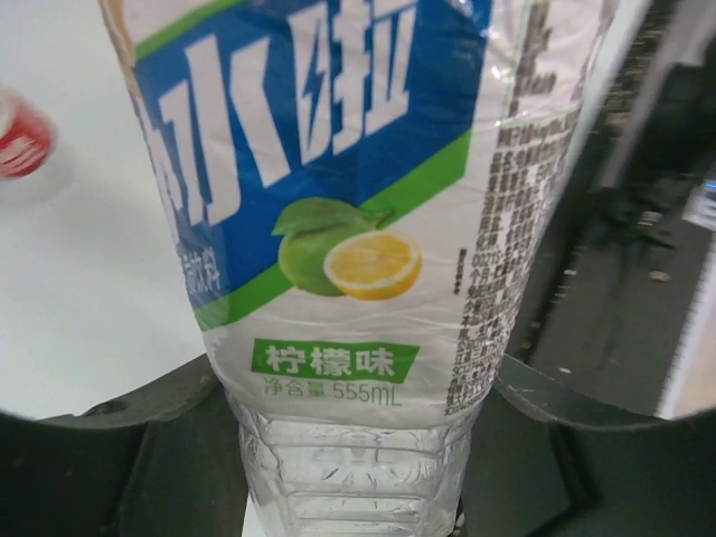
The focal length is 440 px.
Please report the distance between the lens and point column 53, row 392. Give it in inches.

14.6 in

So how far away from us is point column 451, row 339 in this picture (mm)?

75 mm

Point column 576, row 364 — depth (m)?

0.384 m

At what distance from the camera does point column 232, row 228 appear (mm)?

63 mm

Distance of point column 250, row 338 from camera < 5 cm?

no

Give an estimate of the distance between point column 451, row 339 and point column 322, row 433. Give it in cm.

3.6 cm

